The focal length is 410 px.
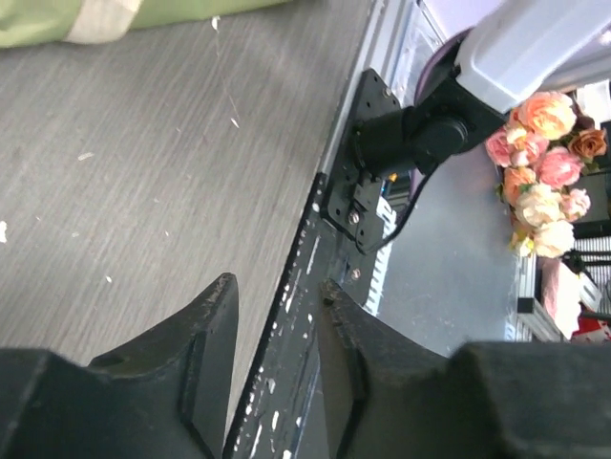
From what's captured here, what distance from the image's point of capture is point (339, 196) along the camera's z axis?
0.405 meters

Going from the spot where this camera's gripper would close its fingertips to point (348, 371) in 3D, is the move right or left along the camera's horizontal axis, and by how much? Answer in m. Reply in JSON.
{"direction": "right", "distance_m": 0.019}

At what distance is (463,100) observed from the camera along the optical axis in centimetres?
33.2

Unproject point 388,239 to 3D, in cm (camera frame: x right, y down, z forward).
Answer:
(8.9, 1.1, 45.5)

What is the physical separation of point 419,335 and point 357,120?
10.22 inches

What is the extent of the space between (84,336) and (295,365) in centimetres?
17.5

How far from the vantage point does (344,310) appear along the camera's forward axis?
0.105m

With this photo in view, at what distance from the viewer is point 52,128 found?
233 mm

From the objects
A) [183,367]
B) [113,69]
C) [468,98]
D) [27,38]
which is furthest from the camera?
[468,98]

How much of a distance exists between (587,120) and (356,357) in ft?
2.638

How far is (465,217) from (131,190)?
51.2 cm

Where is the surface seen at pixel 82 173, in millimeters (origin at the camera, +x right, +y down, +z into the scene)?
(-136, -34, 242)

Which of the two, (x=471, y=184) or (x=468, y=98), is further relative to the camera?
(x=471, y=184)

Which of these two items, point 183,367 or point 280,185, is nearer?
point 183,367

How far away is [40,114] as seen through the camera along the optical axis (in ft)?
0.751

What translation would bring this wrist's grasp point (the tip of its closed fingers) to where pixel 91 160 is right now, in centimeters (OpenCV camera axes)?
(-12.1, -6.2, 9.8)

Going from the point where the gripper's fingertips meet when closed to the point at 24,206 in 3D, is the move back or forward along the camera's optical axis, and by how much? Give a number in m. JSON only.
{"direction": "forward", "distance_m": 0.069}

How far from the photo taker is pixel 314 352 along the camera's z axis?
0.366m

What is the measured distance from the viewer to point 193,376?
7.8 centimetres

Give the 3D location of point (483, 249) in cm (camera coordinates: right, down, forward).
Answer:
(28.2, 3.1, 67.0)

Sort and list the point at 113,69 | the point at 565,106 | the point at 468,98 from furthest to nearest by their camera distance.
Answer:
the point at 565,106 > the point at 468,98 > the point at 113,69

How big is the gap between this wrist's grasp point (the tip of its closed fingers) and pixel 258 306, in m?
0.186

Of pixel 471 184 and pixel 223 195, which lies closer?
pixel 223 195

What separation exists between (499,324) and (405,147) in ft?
1.401

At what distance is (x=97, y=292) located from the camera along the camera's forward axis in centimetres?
24.0

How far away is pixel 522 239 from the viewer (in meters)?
0.750

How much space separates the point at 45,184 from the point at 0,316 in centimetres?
7.6
